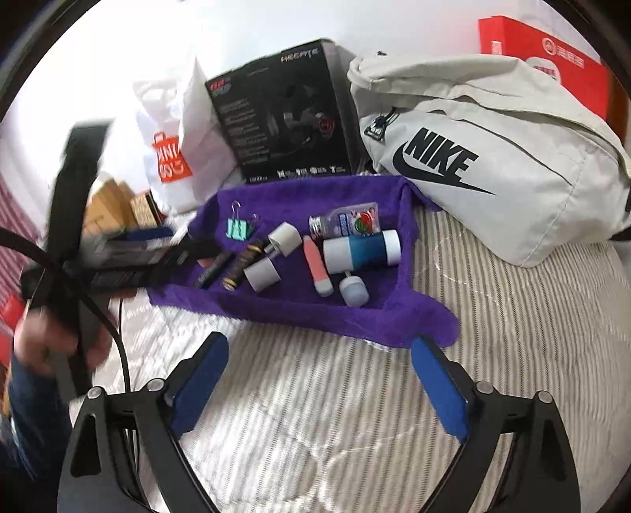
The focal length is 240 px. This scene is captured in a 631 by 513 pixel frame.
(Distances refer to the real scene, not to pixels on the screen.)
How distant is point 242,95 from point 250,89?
19 mm

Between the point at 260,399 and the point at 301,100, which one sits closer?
the point at 260,399

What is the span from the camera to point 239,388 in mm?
206

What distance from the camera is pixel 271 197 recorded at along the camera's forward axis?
0.368m

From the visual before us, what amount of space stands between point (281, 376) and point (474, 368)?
17.2cm

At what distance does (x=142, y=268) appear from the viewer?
0.394ft

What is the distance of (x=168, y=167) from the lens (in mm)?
354

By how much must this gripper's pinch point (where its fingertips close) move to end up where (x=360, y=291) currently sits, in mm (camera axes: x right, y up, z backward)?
(34, 16, -87)

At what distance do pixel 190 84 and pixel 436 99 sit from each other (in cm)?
37.8

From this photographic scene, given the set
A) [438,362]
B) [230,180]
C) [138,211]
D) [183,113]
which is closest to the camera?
[438,362]

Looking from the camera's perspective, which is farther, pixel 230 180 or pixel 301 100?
pixel 230 180

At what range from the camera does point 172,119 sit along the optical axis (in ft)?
1.012

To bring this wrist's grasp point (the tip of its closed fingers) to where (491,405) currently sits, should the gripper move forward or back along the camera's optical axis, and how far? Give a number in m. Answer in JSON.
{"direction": "back", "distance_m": 0.079}

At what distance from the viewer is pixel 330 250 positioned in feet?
0.779

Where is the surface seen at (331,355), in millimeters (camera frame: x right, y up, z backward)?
(9, -78, -209)

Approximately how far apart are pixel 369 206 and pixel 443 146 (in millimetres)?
110

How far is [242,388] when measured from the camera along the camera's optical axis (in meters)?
0.206

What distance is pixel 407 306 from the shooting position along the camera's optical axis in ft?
0.580

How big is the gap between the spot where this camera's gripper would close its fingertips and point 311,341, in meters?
0.099

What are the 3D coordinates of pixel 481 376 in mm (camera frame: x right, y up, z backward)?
(136, -91, -157)

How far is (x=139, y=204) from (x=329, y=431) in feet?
3.034

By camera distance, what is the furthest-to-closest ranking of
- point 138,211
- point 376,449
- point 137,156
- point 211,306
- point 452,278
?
point 138,211
point 137,156
point 211,306
point 452,278
point 376,449

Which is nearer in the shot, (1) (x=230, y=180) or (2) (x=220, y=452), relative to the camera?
(2) (x=220, y=452)

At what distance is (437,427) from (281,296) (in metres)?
0.200

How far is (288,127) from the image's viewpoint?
0.340 m

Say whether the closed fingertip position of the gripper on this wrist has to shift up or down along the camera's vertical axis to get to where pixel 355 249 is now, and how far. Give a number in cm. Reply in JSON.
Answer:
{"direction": "up", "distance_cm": 5.5}

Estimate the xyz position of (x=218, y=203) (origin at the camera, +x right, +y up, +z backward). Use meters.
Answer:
(-0.184, 0.116, -0.398)
